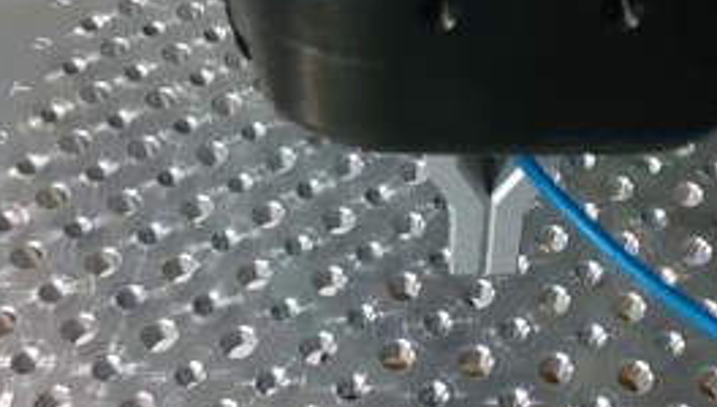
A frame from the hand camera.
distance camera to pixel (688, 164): 243 millimeters
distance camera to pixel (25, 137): 254 millimeters
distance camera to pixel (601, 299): 217 millimeters
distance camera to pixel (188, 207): 238 millimeters
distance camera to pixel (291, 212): 235 millimeters
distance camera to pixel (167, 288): 222 millimeters
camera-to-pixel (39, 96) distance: 263 millimeters
